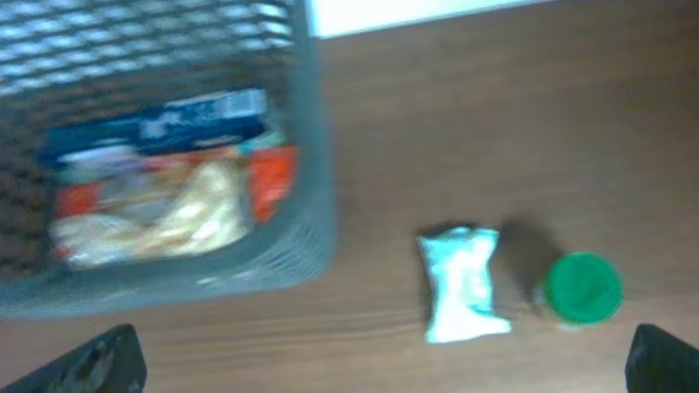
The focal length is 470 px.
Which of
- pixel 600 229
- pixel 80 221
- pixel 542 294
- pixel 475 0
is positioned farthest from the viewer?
pixel 475 0

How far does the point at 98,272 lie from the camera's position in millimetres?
298

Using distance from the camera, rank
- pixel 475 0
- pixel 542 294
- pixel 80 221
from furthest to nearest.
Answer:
pixel 475 0 → pixel 80 221 → pixel 542 294

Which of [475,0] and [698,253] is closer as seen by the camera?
[698,253]

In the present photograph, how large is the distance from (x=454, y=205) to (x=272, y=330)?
254mm

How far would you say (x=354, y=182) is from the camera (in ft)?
1.93

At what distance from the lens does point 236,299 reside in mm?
564

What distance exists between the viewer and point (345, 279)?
548 mm

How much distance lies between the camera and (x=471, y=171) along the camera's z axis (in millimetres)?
566

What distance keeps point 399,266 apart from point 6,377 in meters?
0.47

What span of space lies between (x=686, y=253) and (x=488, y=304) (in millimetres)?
228

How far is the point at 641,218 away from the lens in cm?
50.9

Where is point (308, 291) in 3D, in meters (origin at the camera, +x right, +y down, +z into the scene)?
(-0.046, 0.109, 0.551)

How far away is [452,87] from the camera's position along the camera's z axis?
609 mm

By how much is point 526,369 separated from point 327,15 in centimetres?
50.3

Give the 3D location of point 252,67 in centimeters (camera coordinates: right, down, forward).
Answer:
(-11.1, -14.9, 54.5)

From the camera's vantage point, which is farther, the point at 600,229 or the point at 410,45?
the point at 410,45

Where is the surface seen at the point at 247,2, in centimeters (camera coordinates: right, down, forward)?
(-9.7, -18.7, 45.2)

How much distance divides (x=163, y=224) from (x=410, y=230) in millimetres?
275

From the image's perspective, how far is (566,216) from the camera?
52.6 centimetres

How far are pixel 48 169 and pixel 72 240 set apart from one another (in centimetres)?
12.1

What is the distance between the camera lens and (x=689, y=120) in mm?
537

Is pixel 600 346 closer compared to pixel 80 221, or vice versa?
pixel 600 346
